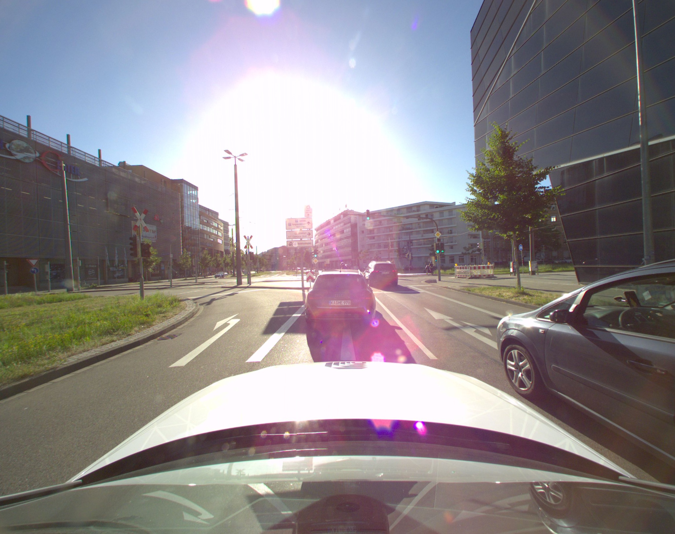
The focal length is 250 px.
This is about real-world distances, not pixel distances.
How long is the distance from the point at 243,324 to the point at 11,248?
167 feet

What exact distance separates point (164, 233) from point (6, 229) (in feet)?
101

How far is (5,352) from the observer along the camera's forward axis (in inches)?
188

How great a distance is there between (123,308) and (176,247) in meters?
68.9

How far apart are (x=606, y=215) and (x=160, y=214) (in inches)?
3158

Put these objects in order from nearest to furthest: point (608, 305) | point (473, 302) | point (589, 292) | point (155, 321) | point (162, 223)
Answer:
point (589, 292), point (608, 305), point (155, 321), point (473, 302), point (162, 223)

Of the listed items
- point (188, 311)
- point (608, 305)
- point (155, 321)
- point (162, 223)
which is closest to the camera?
point (608, 305)

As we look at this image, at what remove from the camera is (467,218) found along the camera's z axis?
12.1 metres

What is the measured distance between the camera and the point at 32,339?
519 centimetres

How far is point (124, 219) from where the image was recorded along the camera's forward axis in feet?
174

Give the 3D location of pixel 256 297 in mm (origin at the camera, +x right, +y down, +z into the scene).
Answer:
(-4588, 1676, 13577)

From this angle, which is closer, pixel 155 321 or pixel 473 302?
pixel 155 321

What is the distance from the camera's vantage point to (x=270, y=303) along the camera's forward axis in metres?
11.1

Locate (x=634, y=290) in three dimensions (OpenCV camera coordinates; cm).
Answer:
(291, 25, 251)

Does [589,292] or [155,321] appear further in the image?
[155,321]

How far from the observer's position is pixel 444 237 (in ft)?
260

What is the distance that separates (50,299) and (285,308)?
17298mm

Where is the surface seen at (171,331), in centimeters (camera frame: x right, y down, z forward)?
(-466, 178, 689)

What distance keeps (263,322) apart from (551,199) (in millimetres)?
12056

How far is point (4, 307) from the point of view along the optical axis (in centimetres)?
1328

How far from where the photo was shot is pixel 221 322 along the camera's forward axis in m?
7.60

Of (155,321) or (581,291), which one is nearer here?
(581,291)

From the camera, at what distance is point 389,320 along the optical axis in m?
7.07
